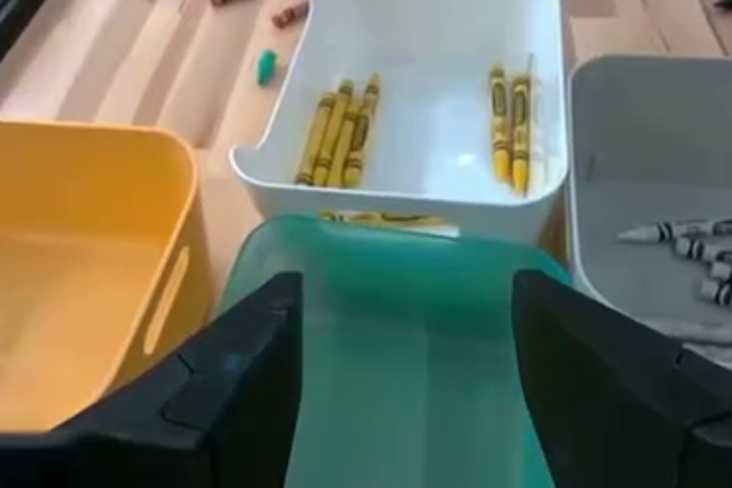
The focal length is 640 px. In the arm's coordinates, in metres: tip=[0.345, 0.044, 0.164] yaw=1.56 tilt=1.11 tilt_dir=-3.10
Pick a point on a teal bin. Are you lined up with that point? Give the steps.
Teal bin: at (419, 467)
Where the gripper would land if it went straight down: below the picture
Offset right in the picture ≈ -0.003 m
Offset up in the picture ≈ 0.036 m
Picture right, in the arm's axes = (cos(yaw), sin(yaw)) = (cos(1.56), sin(1.56)) = (0.011, 1.000)
Picture up, in the arm's axes = (-sin(yaw), cos(yaw)) = (-1.000, 0.011)
Move = offset right × picture right + offset up × picture up = -0.003 × (0.011, 1.000) + 0.036 × (-1.000, 0.011) = (-0.036, -0.003) m
Goal = tip + move = (0.345, 0.044) + (-0.036, -0.003) = (0.309, 0.041) m
Length of the move = √((-0.036)² + (-0.003)²) = 0.036 m
Lined up (within 0.02 m)? 0.036 ≥ 0.02, so no
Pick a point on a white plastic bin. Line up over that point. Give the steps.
White plastic bin: at (423, 32)
Where the gripper would land if it went straight down: below the picture
Offset right in the picture ≈ 0.017 m
Offset up in the picture ≈ 0.289 m
Picture right, in the arm's axes = (cos(yaw), sin(yaw)) = (cos(1.56), sin(1.56)) = (0.011, 1.000)
Picture up, in the arm's axes = (-sin(yaw), cos(yaw)) = (-1.000, 0.011)
Move = offset right × picture right + offset up × picture up = 0.017 × (0.011, 1.000) + 0.289 × (-1.000, 0.011) = (-0.289, 0.020) m
Goal = tip + move = (0.345, 0.044) + (-0.289, 0.020) = (0.056, 0.064) m
Length of the move = √((-0.289)² + 0.020²) = 0.290 m
Already lined up (within 0.02 m)? 0.290 ≥ 0.02, so no
